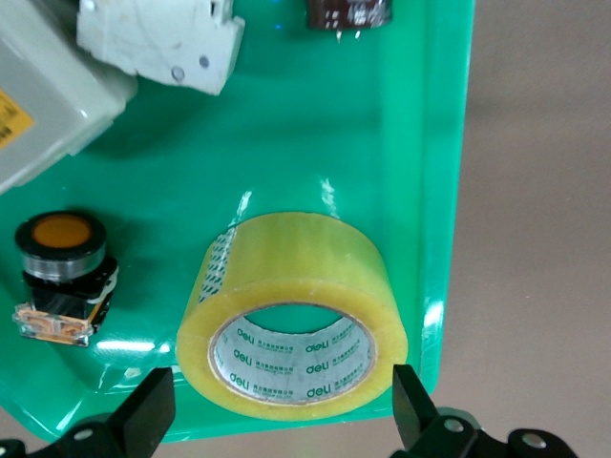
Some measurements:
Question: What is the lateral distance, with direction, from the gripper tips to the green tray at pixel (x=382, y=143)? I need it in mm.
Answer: 43 mm to the right or so.

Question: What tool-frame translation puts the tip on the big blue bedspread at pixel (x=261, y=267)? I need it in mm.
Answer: I can't spot any big blue bedspread.

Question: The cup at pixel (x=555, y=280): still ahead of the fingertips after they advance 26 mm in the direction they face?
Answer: I can't find the cup in this picture.

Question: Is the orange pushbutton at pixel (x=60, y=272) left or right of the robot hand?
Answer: Left, as far as I can tell.

